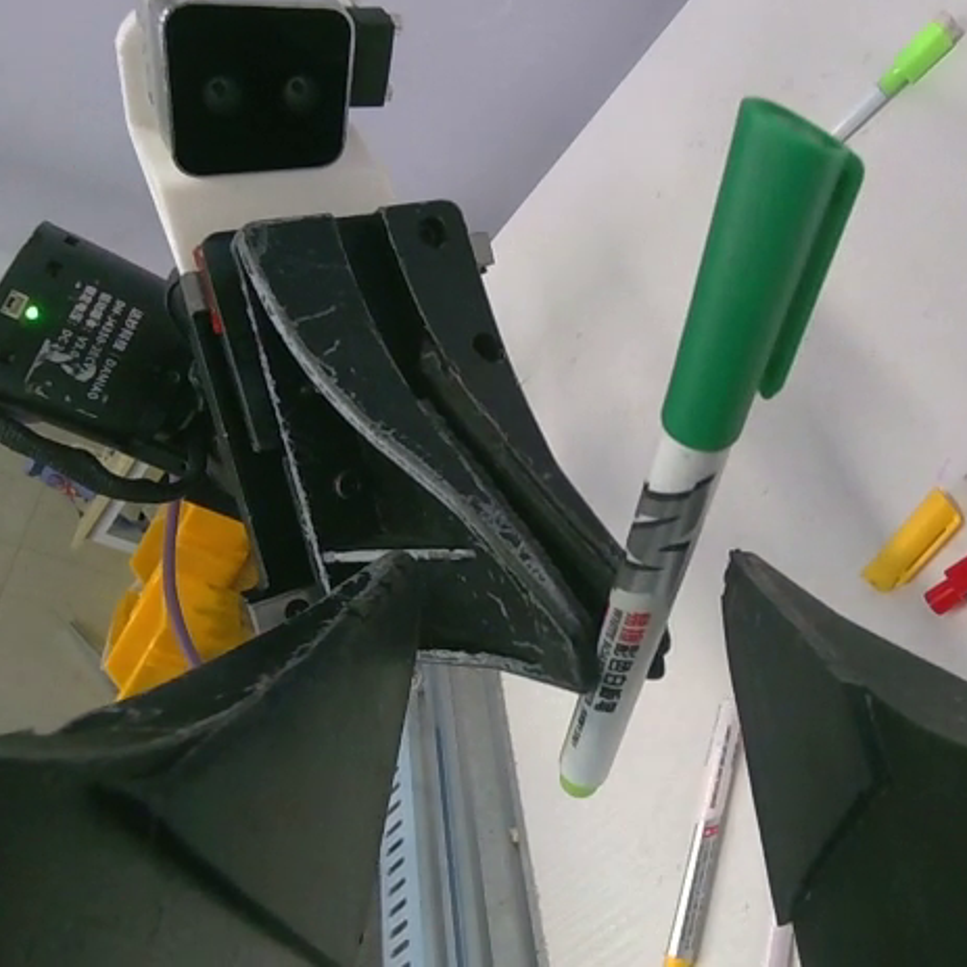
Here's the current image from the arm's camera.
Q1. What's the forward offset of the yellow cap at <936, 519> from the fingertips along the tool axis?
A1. 0.085 m

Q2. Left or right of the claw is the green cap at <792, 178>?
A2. right

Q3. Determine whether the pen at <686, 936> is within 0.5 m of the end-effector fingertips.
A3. yes

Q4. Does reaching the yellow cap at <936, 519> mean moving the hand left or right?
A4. right

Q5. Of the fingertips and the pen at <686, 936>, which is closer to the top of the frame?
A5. the fingertips

